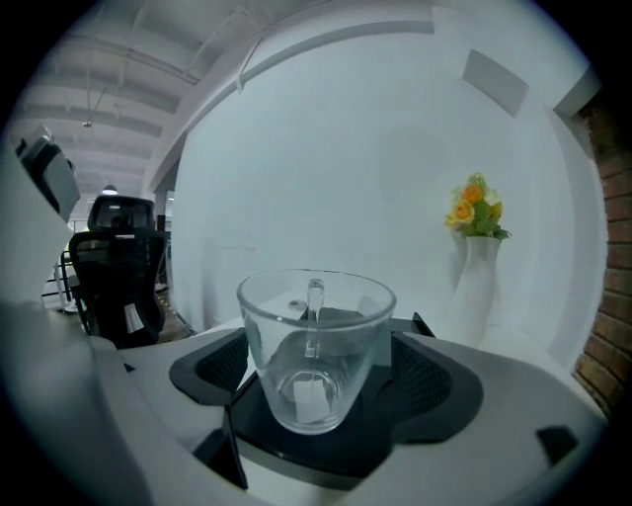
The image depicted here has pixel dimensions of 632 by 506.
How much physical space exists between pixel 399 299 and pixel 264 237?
1.714 feet

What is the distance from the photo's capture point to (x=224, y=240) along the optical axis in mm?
708

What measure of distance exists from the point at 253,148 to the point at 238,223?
369 millimetres

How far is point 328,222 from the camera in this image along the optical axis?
18.01 inches

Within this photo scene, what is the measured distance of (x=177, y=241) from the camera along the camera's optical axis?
3.590 ft

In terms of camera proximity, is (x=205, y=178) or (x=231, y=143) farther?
(x=205, y=178)

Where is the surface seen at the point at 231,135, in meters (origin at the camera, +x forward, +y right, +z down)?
(0.678, -0.498, -0.702)

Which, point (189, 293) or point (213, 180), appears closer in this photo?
point (213, 180)

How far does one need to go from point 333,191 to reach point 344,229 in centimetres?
12.7

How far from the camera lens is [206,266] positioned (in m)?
0.81

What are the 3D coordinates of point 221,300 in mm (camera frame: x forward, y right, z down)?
(755, -539, 268)

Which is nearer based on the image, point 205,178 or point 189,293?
point 205,178

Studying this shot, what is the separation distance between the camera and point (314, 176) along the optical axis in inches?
18.40

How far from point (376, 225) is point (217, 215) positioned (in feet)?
2.63

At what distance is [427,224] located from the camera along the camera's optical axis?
13.22 inches

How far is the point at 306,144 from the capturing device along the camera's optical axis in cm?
47.3

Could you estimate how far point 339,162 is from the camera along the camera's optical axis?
1.405ft
